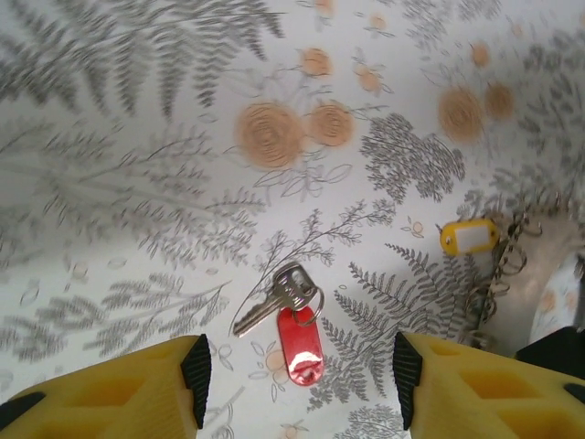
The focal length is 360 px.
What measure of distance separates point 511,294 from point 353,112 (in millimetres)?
177

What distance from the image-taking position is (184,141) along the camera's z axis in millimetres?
193

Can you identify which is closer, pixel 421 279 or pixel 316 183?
pixel 316 183

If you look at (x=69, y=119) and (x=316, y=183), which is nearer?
(x=69, y=119)

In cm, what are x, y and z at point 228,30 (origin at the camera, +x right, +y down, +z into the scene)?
(-3.8, -10.9, 20.4)

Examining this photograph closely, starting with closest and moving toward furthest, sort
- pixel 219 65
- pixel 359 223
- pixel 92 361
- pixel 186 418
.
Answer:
pixel 186 418 → pixel 92 361 → pixel 219 65 → pixel 359 223

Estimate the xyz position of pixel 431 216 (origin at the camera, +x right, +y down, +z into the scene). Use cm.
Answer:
(9.4, -0.3, 24.6)

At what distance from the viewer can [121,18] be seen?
0.606 ft

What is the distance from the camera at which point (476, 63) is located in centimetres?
26.8

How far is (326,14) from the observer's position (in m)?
0.226

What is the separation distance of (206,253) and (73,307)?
0.068 metres

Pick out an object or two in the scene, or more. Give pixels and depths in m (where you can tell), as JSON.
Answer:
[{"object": "red-tagged key", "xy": [289, 316], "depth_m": 0.204}, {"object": "table", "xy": [137, 183], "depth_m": 0.184}, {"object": "keyring", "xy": [505, 267]}]

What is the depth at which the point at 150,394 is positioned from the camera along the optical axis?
0.063 m

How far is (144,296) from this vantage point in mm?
182

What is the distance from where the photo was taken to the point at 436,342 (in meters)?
0.083

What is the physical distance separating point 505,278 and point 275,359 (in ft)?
0.592

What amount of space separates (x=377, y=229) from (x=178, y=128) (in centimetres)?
13.5

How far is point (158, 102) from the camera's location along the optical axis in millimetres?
189
